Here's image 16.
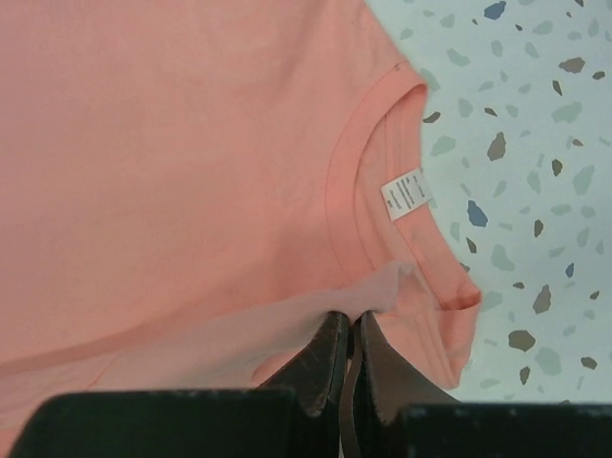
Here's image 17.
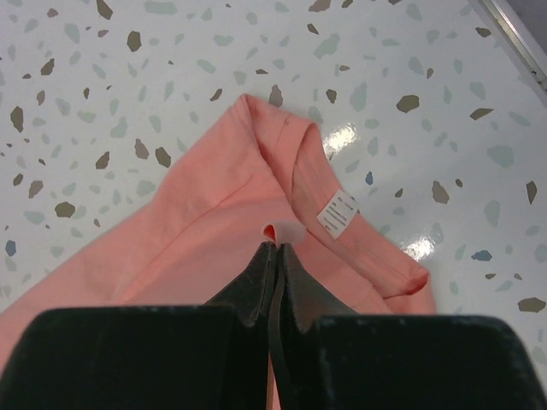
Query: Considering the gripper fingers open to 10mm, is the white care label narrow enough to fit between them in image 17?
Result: no
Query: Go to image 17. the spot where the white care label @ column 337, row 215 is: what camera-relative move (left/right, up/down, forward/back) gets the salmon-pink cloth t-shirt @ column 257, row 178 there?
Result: 67mm to the right; 31mm down; 3mm back
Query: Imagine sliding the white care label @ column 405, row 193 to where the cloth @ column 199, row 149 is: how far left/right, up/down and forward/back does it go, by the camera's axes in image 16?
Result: 142mm to the left; 29mm up; 9mm back
